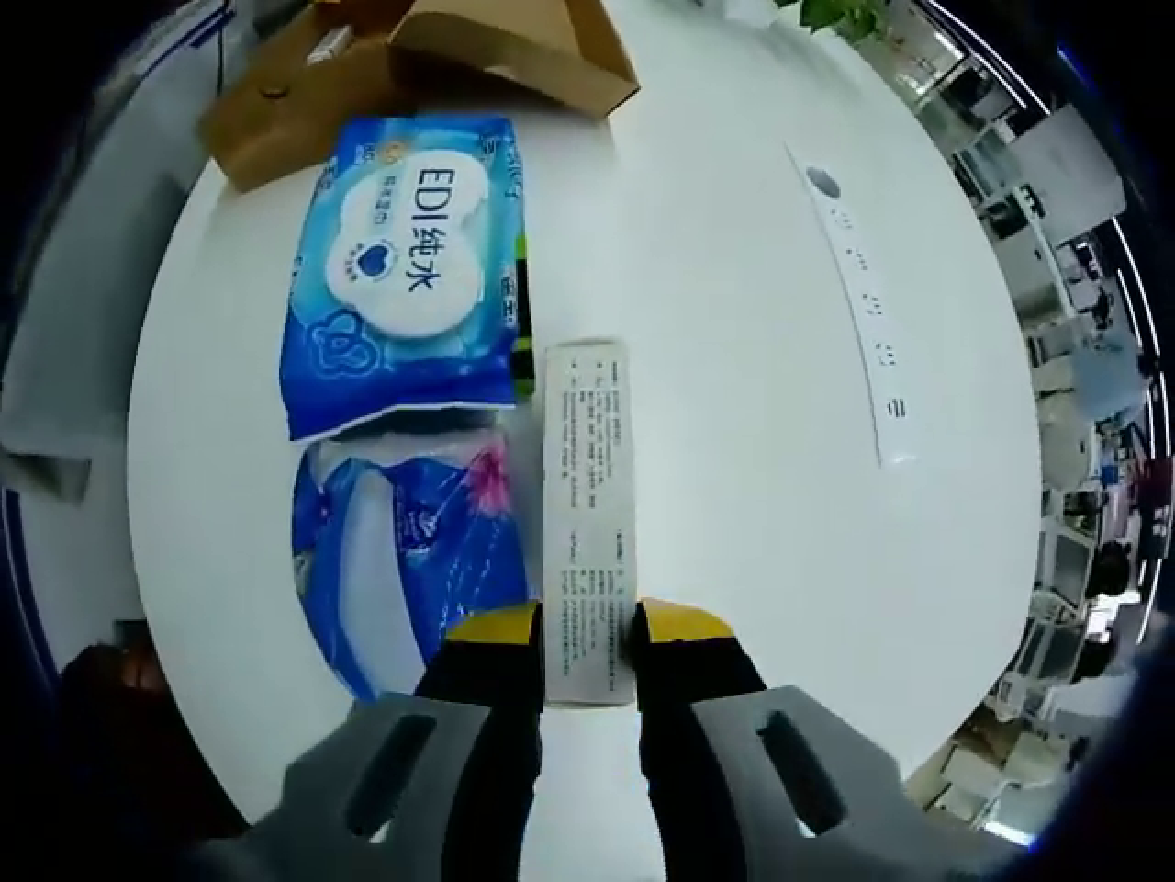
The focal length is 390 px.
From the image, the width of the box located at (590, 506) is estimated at 2.7 centimeters.
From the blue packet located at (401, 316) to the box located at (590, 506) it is 10.5 centimeters.
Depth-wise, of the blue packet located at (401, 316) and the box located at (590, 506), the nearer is the box.
